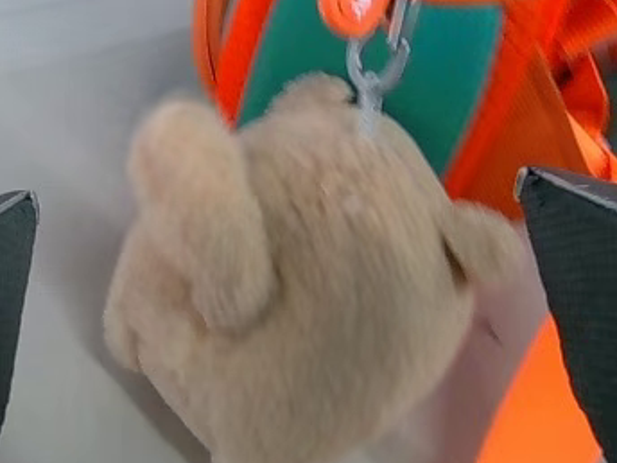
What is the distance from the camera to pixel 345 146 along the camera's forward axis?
132mm

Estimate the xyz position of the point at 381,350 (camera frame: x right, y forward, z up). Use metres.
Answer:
(0.012, 0.128, -0.020)

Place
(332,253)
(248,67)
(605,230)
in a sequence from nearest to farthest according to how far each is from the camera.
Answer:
(605,230) → (332,253) → (248,67)

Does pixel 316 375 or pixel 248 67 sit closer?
pixel 316 375

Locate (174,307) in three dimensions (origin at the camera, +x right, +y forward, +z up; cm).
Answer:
(-2.5, 13.2, -1.4)

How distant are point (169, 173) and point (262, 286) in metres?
0.025

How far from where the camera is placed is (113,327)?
0.470 feet

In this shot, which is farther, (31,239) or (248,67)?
(248,67)

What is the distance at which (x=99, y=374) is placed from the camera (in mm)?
154

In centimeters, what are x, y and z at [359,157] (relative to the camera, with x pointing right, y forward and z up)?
(0.9, 13.1, 1.4)

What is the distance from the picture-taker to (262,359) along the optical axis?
0.129m

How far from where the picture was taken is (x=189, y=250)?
0.120 meters

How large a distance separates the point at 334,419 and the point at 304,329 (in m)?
0.017

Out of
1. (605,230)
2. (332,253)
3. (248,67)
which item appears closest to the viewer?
(605,230)

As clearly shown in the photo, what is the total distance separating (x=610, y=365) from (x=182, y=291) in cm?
7.2

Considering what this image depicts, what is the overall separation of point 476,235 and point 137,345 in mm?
68

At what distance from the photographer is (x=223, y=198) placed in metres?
0.120

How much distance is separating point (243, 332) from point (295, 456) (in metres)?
0.025

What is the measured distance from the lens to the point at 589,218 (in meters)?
0.092

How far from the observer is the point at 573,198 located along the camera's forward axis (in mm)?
96

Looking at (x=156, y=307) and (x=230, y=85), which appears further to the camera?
(x=230, y=85)

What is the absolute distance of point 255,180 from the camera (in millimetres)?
127
